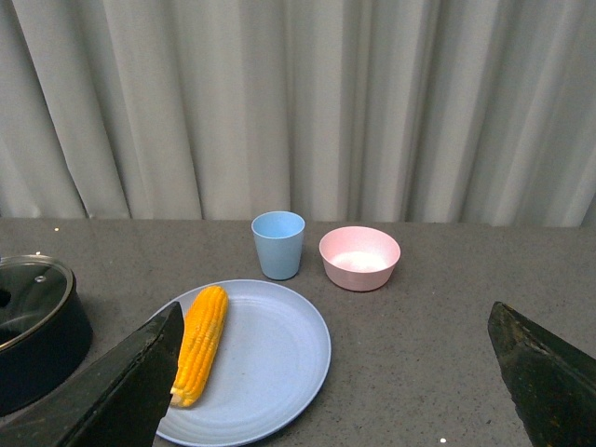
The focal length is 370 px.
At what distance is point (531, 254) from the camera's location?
2.053 feet

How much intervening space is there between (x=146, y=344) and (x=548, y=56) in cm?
68.9

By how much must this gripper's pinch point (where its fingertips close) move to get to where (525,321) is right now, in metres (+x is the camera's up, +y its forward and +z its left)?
(0.000, -0.013, -0.046)

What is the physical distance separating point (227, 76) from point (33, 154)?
391mm

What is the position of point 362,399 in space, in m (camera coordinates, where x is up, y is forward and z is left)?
(-0.181, 0.390, -0.068)

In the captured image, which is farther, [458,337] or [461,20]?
[461,20]

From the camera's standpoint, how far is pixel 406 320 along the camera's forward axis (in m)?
0.490

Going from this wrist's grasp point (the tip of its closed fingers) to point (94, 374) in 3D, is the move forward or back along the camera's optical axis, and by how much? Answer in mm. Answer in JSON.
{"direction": "back", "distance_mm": 29}

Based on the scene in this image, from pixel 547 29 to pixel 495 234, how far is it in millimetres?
339

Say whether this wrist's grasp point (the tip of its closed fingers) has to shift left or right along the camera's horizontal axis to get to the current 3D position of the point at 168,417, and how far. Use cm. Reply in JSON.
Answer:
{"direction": "left", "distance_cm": 13.7}

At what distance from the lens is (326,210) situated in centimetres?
72.7

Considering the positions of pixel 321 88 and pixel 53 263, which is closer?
pixel 53 263

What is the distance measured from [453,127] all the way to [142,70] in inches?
20.45

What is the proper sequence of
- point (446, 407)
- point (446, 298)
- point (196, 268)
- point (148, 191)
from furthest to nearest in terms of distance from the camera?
point (148, 191), point (196, 268), point (446, 298), point (446, 407)

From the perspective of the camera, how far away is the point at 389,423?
366mm

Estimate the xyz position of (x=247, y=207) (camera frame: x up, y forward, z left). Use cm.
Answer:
(4.0, 71.8, 9.9)

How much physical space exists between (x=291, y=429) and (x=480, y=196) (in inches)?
22.47

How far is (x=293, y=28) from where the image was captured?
57.7 centimetres

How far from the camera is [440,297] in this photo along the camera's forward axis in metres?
0.531

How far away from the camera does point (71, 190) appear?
2.360 ft

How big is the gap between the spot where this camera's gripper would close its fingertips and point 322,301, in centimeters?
43.3

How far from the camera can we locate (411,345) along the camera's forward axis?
453mm

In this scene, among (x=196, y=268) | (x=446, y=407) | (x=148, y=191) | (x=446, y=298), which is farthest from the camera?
(x=148, y=191)

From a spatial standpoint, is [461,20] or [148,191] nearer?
[461,20]

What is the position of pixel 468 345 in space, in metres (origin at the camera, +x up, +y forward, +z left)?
(-0.144, 0.453, -0.209)

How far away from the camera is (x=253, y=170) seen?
2.194 ft

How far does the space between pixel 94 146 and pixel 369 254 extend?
0.515 meters
